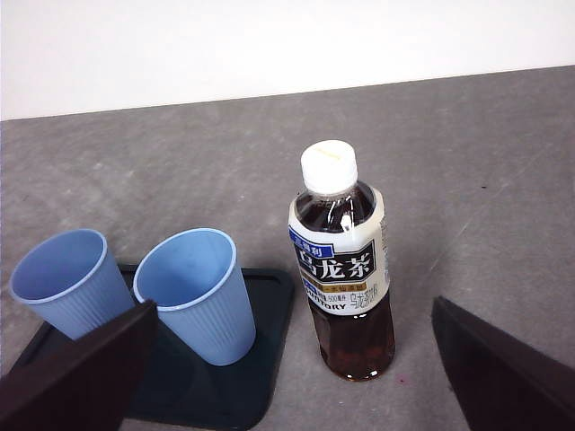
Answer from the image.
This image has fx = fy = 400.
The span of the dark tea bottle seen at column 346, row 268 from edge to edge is 55 millimeters.
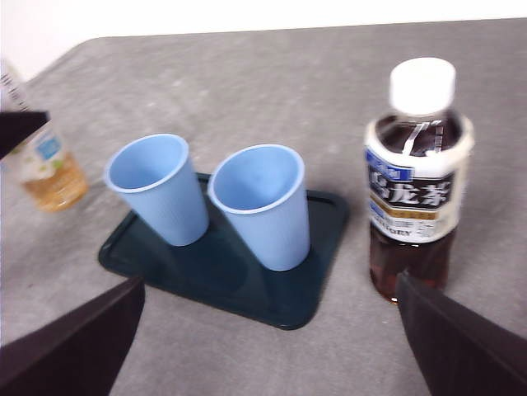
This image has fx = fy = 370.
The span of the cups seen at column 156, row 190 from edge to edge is 75 millimeters.
